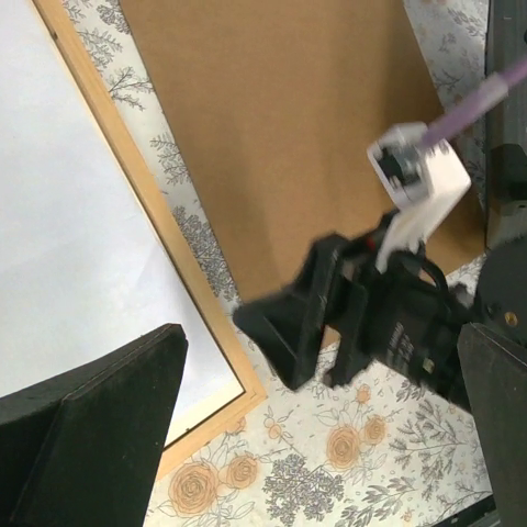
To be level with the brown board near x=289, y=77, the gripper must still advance 38.9 cm.
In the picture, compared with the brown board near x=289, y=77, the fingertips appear lower.
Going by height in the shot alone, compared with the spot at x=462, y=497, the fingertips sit higher.
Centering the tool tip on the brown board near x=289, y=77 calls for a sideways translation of 4.3 cm to the left.
